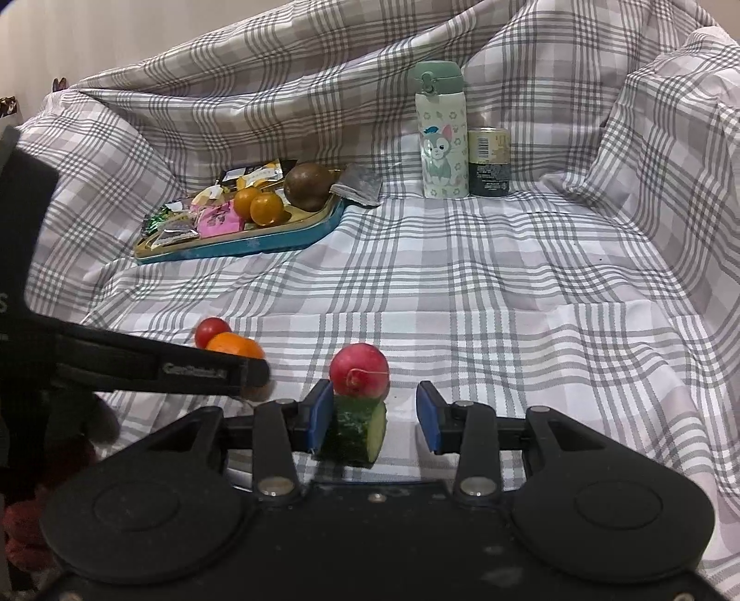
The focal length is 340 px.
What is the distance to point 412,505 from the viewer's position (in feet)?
0.174

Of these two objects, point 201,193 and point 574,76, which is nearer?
point 574,76

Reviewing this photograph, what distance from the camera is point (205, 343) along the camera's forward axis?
0.776 feet

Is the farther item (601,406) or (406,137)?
(406,137)

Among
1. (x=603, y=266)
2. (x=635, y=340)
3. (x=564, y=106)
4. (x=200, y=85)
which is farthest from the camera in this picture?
(x=200, y=85)

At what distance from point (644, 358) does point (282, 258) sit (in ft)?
1.162

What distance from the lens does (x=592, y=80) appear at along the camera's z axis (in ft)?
1.020

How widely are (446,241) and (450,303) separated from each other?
0.325 feet

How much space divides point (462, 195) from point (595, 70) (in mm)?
268

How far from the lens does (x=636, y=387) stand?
0.180 m

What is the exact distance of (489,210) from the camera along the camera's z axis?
388mm

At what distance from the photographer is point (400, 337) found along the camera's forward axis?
0.247 m

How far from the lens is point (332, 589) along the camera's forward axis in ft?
0.114

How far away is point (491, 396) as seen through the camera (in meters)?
0.194

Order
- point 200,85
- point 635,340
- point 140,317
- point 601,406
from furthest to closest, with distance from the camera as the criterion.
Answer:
1. point 200,85
2. point 140,317
3. point 635,340
4. point 601,406

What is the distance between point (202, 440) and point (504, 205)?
410 mm

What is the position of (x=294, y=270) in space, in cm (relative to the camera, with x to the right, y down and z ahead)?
(-8.1, -3.4, 32.5)

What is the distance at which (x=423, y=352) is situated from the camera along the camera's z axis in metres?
0.235

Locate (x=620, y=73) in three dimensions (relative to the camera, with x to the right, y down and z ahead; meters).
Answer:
(0.319, -0.308, 0.293)

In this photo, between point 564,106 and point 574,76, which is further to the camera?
point 564,106

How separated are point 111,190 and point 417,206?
0.477m

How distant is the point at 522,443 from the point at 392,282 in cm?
22.7

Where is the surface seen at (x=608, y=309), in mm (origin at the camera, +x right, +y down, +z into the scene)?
(177, 3, 225)
